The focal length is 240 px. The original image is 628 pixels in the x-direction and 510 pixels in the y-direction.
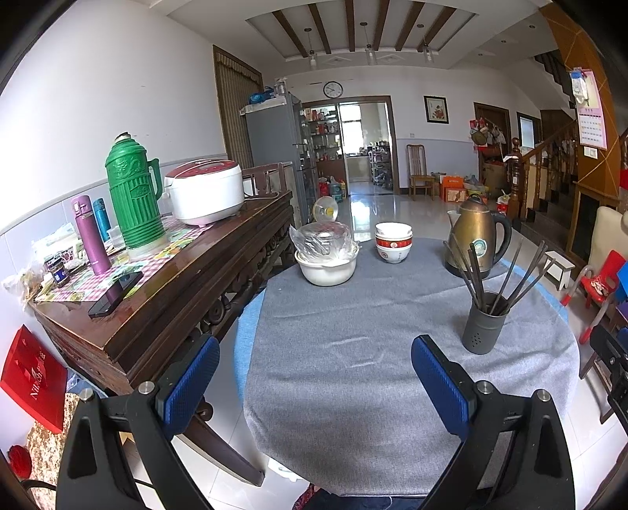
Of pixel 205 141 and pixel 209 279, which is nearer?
pixel 209 279

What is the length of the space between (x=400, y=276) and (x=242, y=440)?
877 mm

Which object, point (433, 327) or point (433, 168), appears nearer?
point (433, 327)

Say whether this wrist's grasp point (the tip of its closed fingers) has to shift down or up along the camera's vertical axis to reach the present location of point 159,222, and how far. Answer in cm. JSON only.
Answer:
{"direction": "up", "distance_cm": 16.0}

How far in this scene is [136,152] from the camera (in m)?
0.423

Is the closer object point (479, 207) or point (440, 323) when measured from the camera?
point (440, 323)

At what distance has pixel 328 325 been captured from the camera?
1.732ft

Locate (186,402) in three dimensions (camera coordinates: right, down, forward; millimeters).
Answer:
(-49, 52, 73)

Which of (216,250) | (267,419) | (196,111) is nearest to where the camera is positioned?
(267,419)

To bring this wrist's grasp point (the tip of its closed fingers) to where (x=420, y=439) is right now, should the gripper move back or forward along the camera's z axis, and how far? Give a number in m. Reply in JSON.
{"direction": "forward", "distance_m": 0.127}

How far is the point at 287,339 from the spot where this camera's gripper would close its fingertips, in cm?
39.2

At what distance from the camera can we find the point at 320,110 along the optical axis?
3990 millimetres

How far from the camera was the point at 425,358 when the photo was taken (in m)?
0.097

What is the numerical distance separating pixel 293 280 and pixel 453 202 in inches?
162.84

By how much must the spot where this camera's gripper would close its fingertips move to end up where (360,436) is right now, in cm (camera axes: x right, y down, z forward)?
(6.8, 20.6, 15.3)

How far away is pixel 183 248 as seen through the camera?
0.519 meters

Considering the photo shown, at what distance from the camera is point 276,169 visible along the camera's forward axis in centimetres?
165.7

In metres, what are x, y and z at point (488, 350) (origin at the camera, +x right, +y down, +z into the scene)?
(0.340, 0.159, 0.360)

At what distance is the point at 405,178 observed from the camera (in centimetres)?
429.9

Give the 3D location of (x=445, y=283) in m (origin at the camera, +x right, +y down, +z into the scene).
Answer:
(0.367, 0.040, 0.598)

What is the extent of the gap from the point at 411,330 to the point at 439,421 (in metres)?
0.221

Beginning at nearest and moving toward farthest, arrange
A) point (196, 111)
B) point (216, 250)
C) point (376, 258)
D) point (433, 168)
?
point (216, 250) < point (376, 258) < point (196, 111) < point (433, 168)

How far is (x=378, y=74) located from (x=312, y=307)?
4.868m

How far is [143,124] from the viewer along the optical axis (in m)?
1.130

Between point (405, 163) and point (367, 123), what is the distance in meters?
1.109

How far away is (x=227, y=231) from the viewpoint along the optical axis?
1.937ft

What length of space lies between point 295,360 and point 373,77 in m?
4.979
